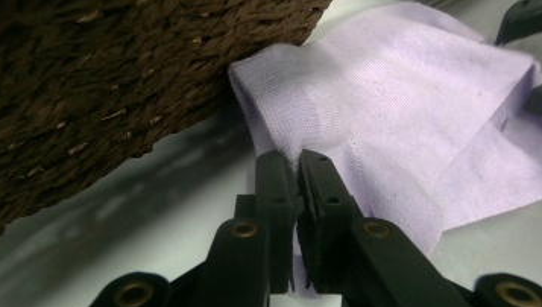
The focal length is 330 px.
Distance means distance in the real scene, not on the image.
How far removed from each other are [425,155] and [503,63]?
76 millimetres

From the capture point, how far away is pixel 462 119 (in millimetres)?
154

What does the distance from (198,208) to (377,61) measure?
102 mm

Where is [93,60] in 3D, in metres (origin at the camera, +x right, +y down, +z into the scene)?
(-0.037, -0.019, 0.067)

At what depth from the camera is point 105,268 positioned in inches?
4.32

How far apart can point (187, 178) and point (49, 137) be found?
0.05 metres

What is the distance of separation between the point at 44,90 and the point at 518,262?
20.7 cm

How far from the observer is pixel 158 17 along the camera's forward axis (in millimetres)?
69

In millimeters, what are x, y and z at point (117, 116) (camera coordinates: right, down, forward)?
(-46, -11, 96)

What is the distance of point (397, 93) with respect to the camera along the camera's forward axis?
0.14 meters

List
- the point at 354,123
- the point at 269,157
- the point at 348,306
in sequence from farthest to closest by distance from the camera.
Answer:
1. the point at 354,123
2. the point at 269,157
3. the point at 348,306

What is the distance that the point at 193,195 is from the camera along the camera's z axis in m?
0.13

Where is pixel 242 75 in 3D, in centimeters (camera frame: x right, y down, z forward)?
(-0.9, -2.3, 9.8)

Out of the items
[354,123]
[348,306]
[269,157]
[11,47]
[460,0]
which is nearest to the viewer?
[11,47]

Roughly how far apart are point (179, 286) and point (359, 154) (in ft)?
0.24

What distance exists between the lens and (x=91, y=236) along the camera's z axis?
0.11m

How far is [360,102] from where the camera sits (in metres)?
0.13

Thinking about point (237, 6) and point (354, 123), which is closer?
point (237, 6)

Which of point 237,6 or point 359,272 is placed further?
point 237,6

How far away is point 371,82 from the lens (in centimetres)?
14.1

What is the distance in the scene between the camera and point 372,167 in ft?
0.36

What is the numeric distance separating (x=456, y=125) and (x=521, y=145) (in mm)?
48

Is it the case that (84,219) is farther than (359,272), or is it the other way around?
(84,219)
